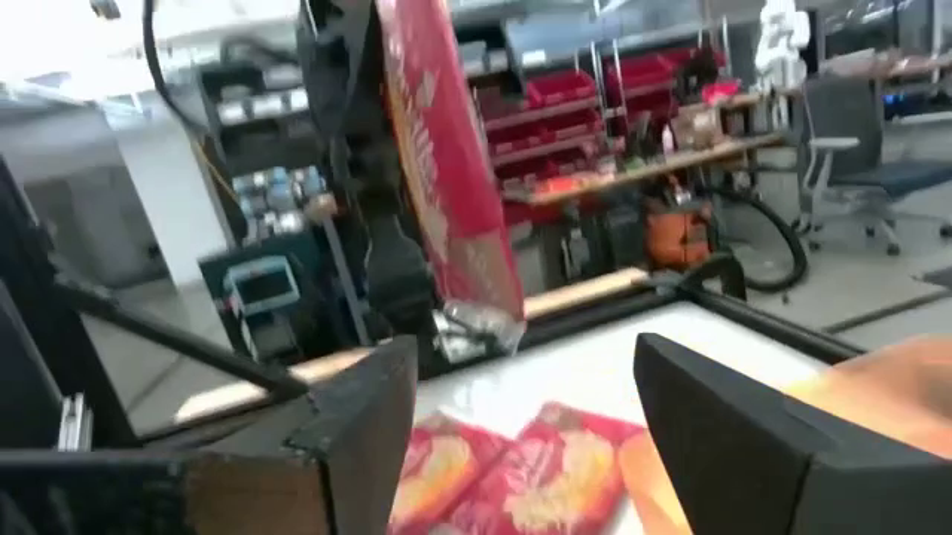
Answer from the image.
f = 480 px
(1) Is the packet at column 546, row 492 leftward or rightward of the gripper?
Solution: Right.
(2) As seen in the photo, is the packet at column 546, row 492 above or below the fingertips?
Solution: Below.
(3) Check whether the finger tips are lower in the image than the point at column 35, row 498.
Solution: No.
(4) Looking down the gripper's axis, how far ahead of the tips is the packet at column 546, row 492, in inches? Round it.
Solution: 7 in.
